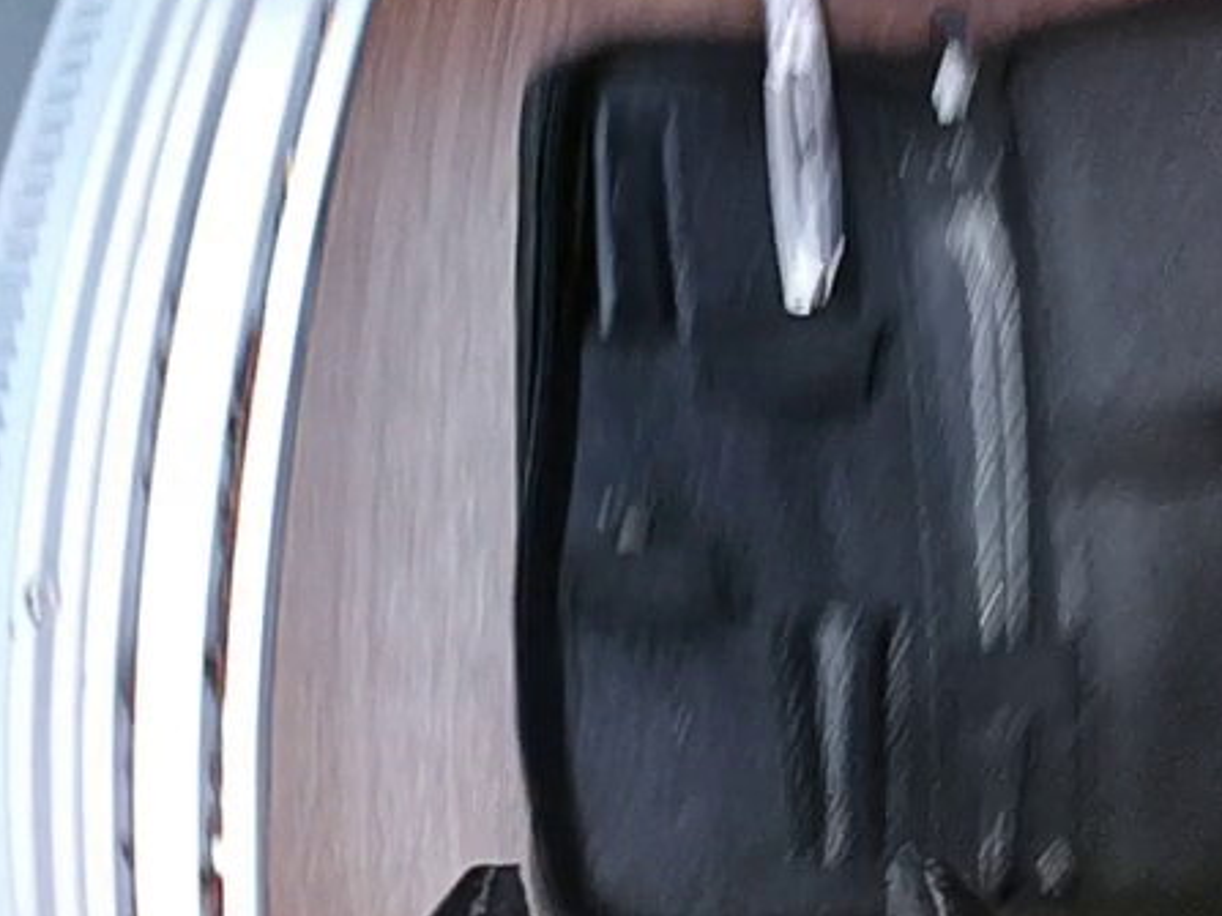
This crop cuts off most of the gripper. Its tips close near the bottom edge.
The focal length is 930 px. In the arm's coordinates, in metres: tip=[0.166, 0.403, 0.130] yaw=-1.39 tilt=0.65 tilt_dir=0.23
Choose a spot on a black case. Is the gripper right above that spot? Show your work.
Black case: at (1160, 720)
Where the gripper would land: (725, 774)
Error right in the picture ~ 0.098 m
Error up in the picture ~ 0.007 m
Picture right, in the arm's axes = (cos(yaw), sin(yaw)) = (cos(-1.39), sin(-1.39)) = (0.180, -0.984)
Picture up, in the arm's axes = (-sin(yaw), cos(yaw)) = (0.984, 0.180)
Move = error right * picture right + error up * picture up = 0.098 * (0.180, -0.984) + 0.007 * (0.984, 0.180) = (0.025, -0.095) m
New position = tip + move = (0.166, 0.403) + (0.025, -0.095) = (0.191, 0.308) m
Length of the move = sqrt(0.025**2 + (-0.095)**2) = 0.098 m
Lined up (within 0.02 m)? 0.098 >= 0.02, so no
